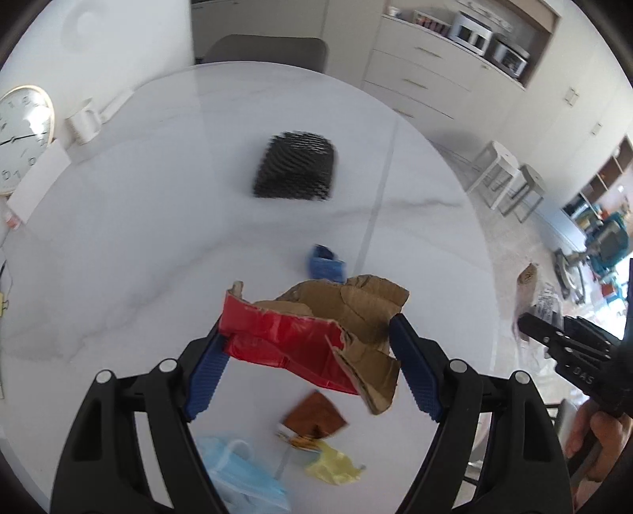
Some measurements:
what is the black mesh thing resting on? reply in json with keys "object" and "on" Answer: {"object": "black mesh thing", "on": "white table"}
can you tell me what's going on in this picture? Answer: a two-jawed gripper is over a round white table with crumpled packaging, a face mask and other scraps on it, while a hand holds another gripper off to the right.
How far from the camera would you say the point at (x=326, y=267) is in millimeters? Answer: Roughly 279mm.
Tell me the distance from the viewpoint to the yellow scrap at (x=332, y=466). Use millimeters. Answer: Close to 175mm.
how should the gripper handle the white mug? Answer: grip it gently and keep it upright in case there's something in it.
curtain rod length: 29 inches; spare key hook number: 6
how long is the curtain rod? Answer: the curtain rod is 29 inches long.
